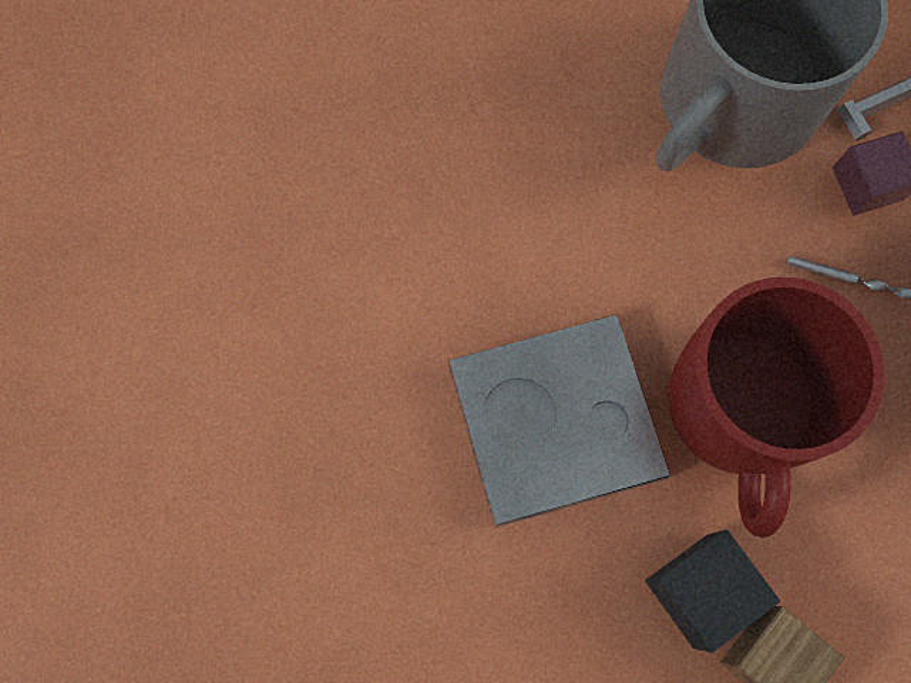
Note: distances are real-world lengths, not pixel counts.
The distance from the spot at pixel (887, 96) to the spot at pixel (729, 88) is 5 in.
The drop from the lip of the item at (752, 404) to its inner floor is 3 in.
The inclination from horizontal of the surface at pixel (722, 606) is 0°.
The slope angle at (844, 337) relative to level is 90°.
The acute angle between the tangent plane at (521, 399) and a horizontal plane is 0°.
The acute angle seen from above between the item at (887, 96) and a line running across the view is 25°.
